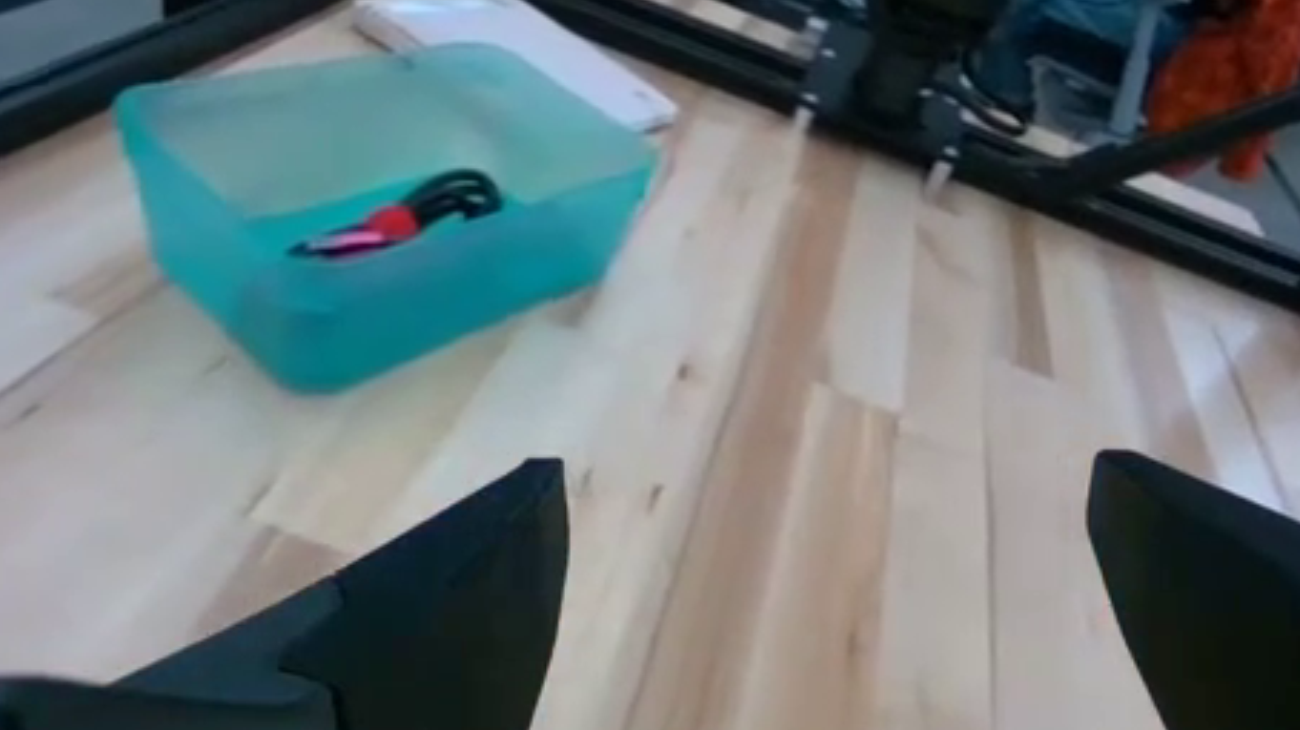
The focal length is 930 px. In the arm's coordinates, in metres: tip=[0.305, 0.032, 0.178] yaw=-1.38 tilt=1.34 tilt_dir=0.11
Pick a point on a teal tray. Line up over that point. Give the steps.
Teal tray: pixel (282, 150)
Where the gripper would land: below the image
Offset right in the image ~ -0.175 m
Offset up in the image ~ 0.293 m
Image right, in the arm's axes = (cos(yaw), sin(yaw)) = (cos(-1.38), sin(-1.38)) = (0.190, -0.982)
Image up, in the arm's axes = (-sin(yaw), cos(yaw)) = (0.982, 0.190)
Move = offset right * image right + offset up * image up = -0.175 * (0.190, -0.982) + 0.293 * (0.982, 0.190) = (0.254, 0.228) m
New position = tip + move = (0.305, 0.032) + (0.254, 0.228) = (0.559, 0.260) m
Distance to move = sqrt(0.254**2 + 0.228**2) = 0.341 m
Already lined up (within 0.02 m)? 0.341 >= 0.02, so no
